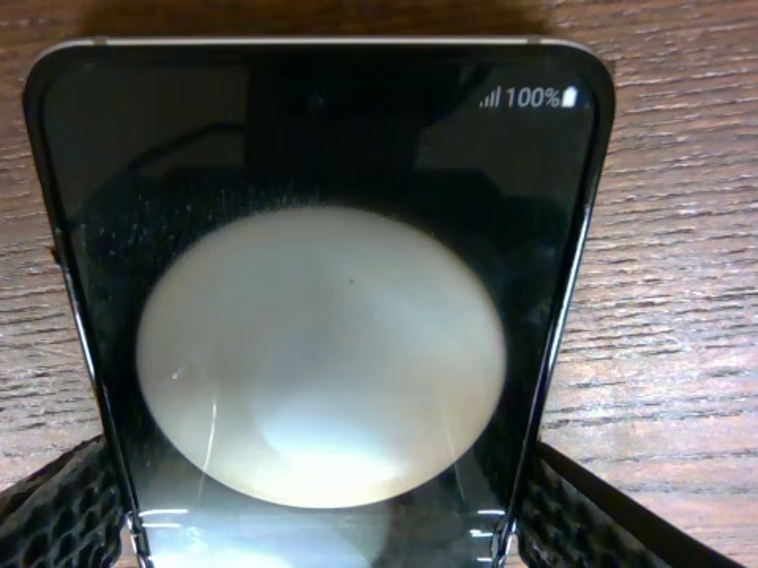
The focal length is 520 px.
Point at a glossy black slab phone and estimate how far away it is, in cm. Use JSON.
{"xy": [198, 133], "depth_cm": 6.5}
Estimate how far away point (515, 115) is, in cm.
6.4
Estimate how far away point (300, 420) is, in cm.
8.0
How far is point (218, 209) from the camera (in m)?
0.069
